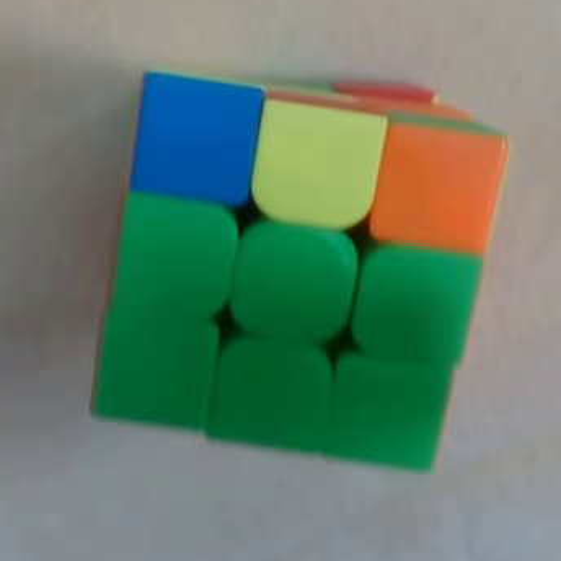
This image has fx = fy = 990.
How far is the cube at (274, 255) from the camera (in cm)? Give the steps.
True span: about 5.0 cm
Edge pixels: (120, 229), (477, 290)
Apparent span = sqrt((477 - 120)^2 + (290 - 229)^2) = 362 px
Distance = focal length * true span / apparent span = 990 * 5.0 / 362 = 13.7 cm
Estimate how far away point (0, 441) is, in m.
0.21
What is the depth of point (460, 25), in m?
0.20
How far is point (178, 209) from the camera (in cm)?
13.6
